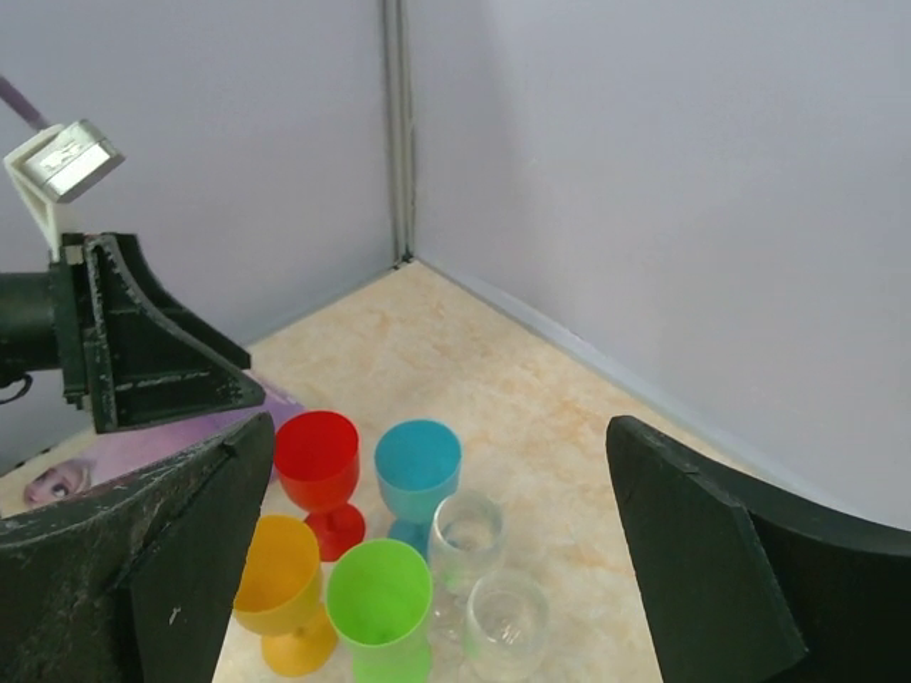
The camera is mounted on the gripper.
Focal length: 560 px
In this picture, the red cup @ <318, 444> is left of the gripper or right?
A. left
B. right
A.
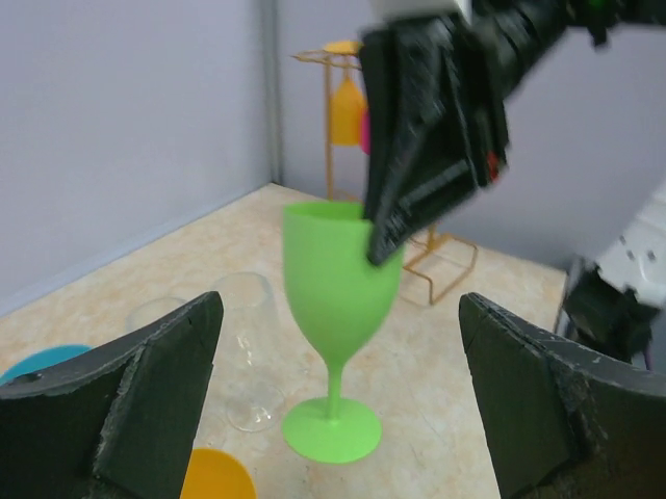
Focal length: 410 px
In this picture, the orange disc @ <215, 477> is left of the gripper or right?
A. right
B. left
B.
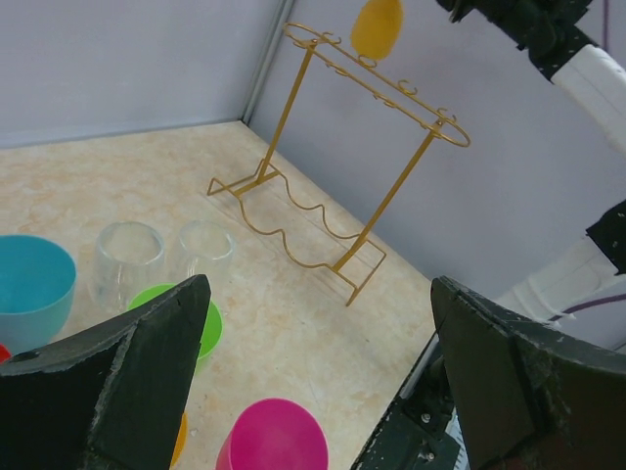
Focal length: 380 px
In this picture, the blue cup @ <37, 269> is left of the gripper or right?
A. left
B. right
A.
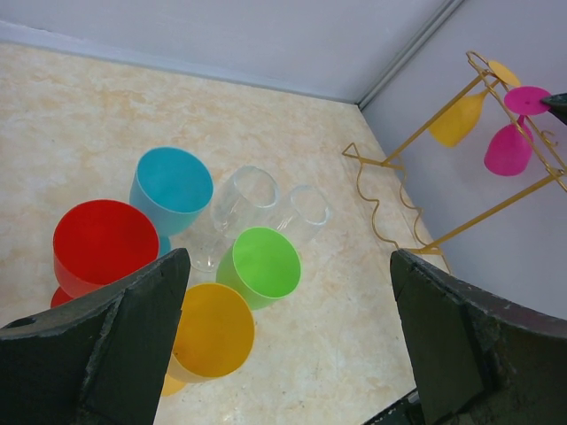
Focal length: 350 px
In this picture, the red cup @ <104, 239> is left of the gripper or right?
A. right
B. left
B.
